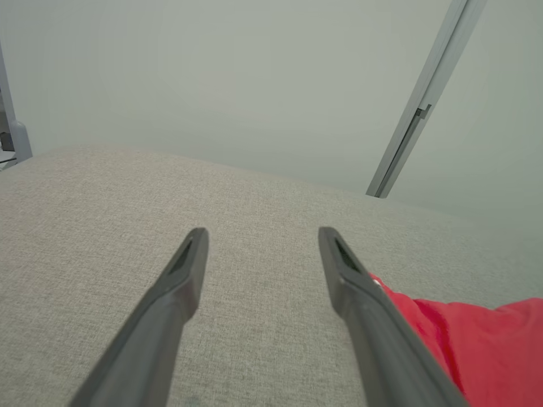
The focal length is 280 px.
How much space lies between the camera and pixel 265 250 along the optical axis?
0.895ft

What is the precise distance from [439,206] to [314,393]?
79.3cm

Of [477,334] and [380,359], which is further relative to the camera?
[477,334]

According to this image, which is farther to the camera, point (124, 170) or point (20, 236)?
point (124, 170)

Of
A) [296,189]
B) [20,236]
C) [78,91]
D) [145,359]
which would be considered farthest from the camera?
[78,91]

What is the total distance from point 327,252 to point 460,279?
0.944ft

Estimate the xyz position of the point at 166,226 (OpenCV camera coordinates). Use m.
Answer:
(-0.105, 0.023, 0.277)

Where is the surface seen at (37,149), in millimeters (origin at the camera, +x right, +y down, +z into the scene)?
(-652, -152, 756)

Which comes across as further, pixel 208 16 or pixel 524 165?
pixel 524 165

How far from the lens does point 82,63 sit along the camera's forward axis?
2.101 feet

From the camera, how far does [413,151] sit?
735mm

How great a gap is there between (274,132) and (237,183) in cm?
35.2

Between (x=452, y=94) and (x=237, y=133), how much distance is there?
0.529 meters

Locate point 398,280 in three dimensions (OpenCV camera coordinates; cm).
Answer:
(12.9, 7.8, 27.5)

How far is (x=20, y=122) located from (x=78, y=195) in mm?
660

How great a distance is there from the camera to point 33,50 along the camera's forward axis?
0.626 metres

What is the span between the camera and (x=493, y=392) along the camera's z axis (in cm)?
16.7

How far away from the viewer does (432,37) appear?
0.603 metres

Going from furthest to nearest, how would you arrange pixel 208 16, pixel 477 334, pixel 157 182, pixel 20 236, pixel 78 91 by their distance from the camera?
1. pixel 78 91
2. pixel 208 16
3. pixel 157 182
4. pixel 20 236
5. pixel 477 334

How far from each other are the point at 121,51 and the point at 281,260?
64.1 centimetres

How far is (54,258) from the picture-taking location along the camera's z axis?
0.716 ft

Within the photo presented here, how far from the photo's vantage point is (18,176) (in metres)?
0.321

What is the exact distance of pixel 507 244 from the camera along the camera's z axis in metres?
0.415
